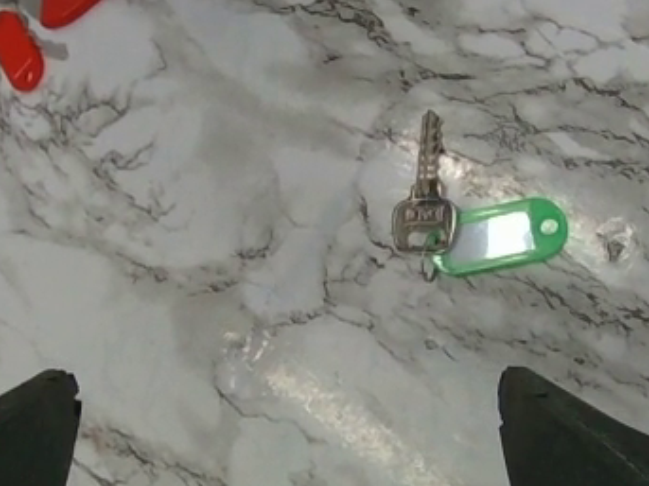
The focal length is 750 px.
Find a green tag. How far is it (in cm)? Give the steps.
Position in the image: (525, 231)
Edge pixels: (453, 245), (567, 224)
Size in the image = sqrt((567 - 453)**2 + (245 - 224)**2) = 116 px
Physical size ~ 3.9 cm
Depth = focal length * physical size / size in the image = 750 * 3.9 / 116 = 25.2 cm
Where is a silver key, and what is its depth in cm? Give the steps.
Position in the image: (424, 218)
Edge pixels: (424, 116), (424, 254)
Size in the image = 254 - 116 = 138 px
Physical size ~ 5.2 cm
Depth = focal length * physical size / size in the image = 750 * 5.2 / 138 = 28.3 cm
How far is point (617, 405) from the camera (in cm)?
24.0
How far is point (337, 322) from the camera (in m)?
0.29
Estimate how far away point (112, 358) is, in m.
0.34
